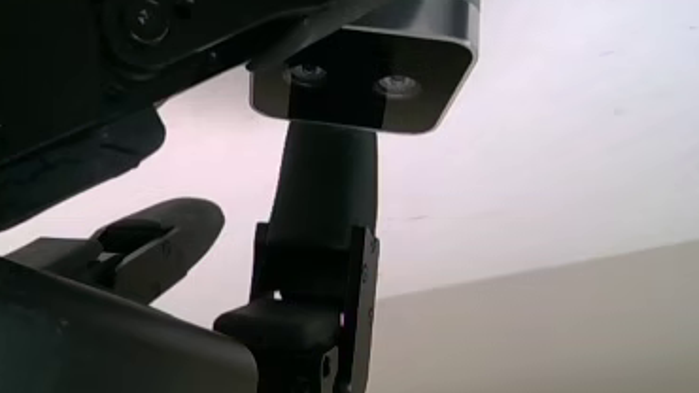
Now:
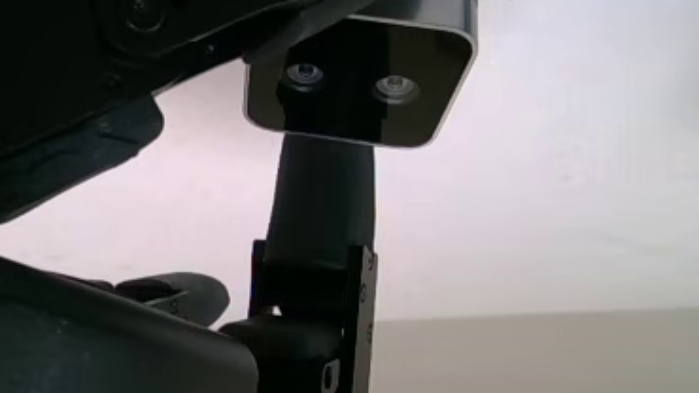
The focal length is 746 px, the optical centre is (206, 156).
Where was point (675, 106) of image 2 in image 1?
out of view
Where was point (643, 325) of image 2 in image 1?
out of view
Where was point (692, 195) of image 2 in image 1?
out of view
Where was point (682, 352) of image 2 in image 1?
out of view
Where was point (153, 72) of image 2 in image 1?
on the gripper
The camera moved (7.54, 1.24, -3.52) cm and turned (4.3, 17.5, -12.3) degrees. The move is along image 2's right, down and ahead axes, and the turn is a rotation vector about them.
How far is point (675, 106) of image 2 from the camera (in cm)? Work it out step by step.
In image 1: out of view, so can't triangulate
Estimated depth ≈ 33.6 cm
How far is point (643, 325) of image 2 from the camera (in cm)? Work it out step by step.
In image 1: out of view, so can't triangulate
Estimated depth ≈ 72.2 cm
